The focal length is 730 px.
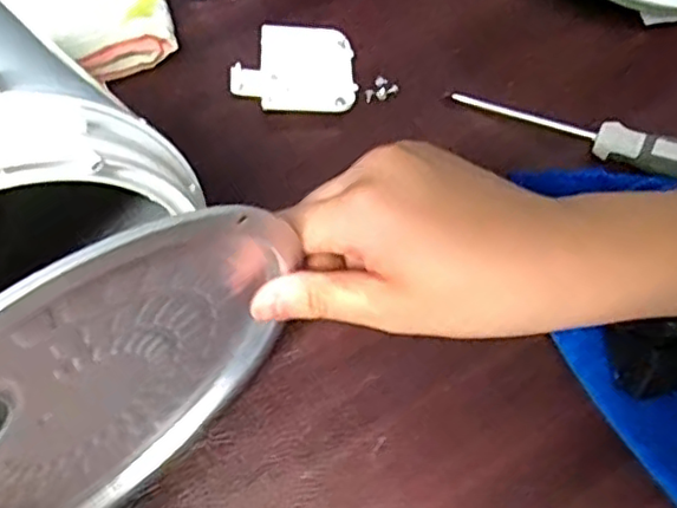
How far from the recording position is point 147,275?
0.221 meters

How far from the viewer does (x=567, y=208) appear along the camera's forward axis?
0.907ft

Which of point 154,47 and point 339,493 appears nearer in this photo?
point 339,493

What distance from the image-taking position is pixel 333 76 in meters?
0.490

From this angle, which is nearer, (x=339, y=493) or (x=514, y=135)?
(x=339, y=493)

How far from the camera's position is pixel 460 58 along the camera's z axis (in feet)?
1.945

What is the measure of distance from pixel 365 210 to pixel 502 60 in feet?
1.278

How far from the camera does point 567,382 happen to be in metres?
0.383

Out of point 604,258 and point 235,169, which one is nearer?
point 604,258

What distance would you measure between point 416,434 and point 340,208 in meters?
0.160

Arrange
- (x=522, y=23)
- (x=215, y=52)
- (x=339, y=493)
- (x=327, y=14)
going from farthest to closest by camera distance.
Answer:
1. (x=327, y=14)
2. (x=522, y=23)
3. (x=215, y=52)
4. (x=339, y=493)

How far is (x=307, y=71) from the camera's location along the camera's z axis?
1.624 ft

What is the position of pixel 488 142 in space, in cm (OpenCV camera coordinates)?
(9.8, -7.3, 47.8)

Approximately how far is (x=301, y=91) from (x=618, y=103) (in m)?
0.271

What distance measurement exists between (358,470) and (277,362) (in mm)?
72

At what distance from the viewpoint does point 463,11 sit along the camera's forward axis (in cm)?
58.9

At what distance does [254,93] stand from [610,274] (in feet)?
0.954

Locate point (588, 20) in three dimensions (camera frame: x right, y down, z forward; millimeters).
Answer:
(188, -175, 548)

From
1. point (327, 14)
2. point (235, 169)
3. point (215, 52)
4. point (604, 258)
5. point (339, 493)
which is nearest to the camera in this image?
point (604, 258)

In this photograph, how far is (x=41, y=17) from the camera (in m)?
0.481

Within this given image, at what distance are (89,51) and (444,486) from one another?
1.160 ft

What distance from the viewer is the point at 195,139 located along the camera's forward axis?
1.517ft

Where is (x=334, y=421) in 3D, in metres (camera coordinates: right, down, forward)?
(-0.002, 0.085, 0.371)
